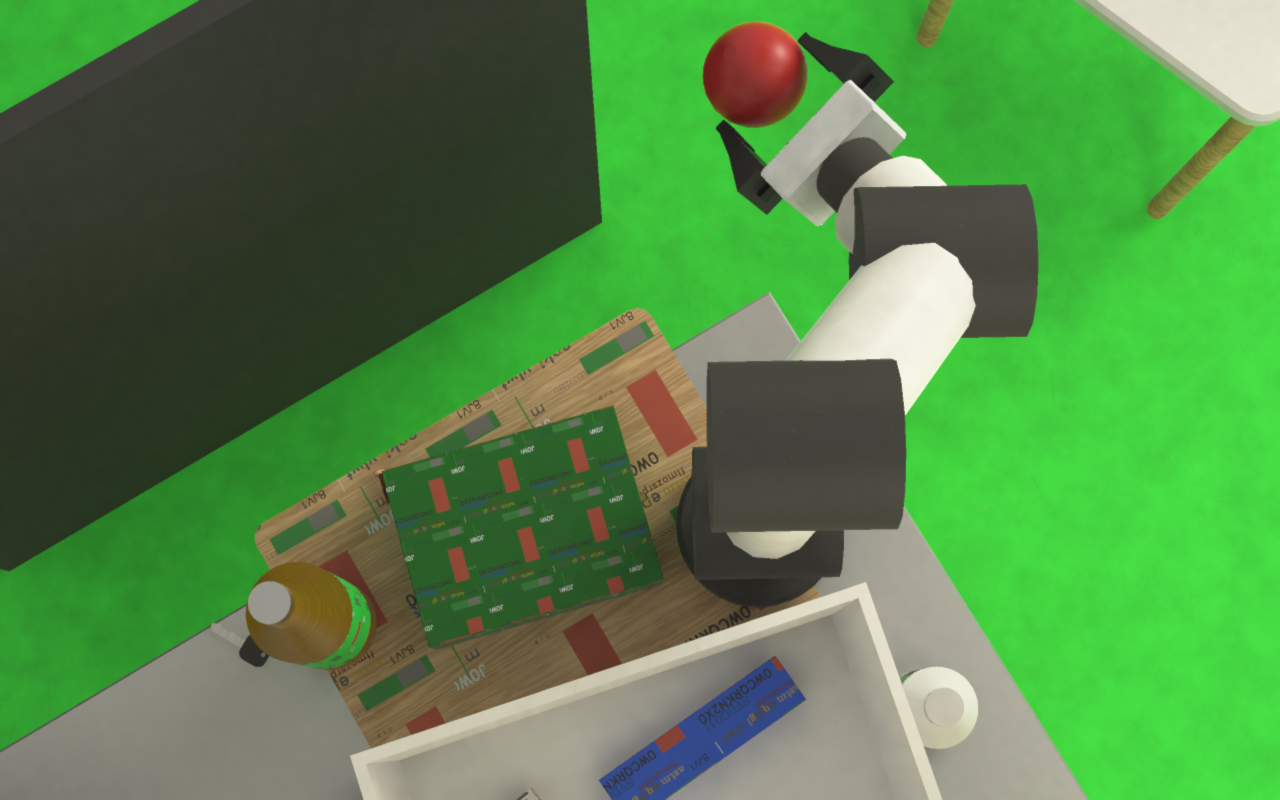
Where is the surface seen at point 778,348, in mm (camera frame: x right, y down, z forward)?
(119, -44, 1798)

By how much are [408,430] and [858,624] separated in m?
1.207

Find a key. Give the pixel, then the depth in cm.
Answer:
[245, 646], 175.4 cm

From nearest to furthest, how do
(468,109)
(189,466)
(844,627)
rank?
(844,627) → (468,109) → (189,466)

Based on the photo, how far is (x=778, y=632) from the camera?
1.756 metres

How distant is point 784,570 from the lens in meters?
1.630

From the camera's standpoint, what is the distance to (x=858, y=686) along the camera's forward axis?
1.735 meters

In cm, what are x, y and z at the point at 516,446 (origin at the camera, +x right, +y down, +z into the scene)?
(-10.2, 3.8, 172.3)

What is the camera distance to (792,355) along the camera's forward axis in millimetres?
1314

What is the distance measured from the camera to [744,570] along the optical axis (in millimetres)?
1628

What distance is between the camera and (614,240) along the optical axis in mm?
2741

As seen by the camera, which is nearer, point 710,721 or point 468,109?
point 710,721

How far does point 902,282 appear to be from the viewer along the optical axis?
1.344 metres

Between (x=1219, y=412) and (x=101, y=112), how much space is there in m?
1.651

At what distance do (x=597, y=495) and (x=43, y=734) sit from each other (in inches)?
19.94

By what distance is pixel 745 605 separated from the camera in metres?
1.746

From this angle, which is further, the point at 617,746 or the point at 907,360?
the point at 617,746

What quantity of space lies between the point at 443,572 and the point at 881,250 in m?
0.519
